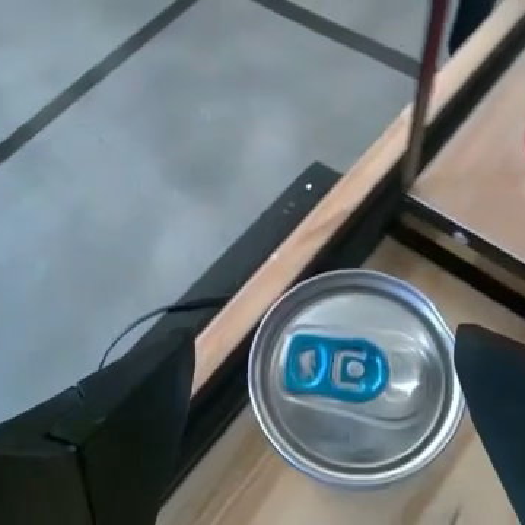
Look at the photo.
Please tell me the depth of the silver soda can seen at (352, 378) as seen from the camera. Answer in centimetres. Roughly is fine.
22 centimetres.
